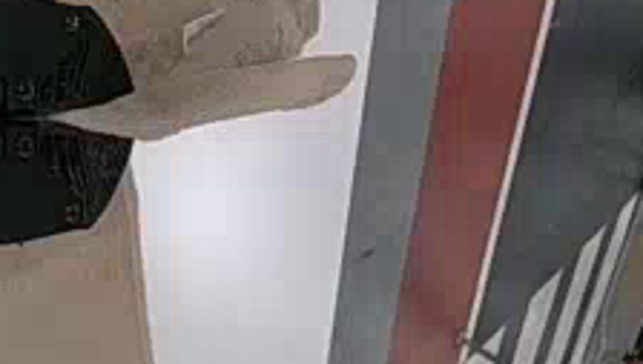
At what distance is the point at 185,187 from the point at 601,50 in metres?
3.676

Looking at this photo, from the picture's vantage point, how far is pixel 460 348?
12.332ft

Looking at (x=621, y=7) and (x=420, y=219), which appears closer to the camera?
(x=420, y=219)

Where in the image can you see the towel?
(21, 336)

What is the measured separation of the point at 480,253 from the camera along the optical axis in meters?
3.417

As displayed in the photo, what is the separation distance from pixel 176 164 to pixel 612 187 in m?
5.283

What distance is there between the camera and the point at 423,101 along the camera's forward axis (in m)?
2.385

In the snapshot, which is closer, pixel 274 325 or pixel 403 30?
pixel 274 325

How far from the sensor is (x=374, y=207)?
8.051ft

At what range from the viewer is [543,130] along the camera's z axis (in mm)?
3397

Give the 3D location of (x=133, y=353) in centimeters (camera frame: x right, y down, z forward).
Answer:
(-13.6, 12.4, 47.0)

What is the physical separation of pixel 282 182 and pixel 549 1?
264.8 cm

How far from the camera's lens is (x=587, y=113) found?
151.53 inches

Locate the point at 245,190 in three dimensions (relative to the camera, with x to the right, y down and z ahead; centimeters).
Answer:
(-6.1, 0.6, 51.3)

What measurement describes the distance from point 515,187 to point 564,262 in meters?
1.629

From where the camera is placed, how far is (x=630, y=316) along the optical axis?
7775mm

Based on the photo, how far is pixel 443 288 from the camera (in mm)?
3271

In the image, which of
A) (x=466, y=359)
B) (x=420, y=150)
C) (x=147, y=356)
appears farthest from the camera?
(x=466, y=359)
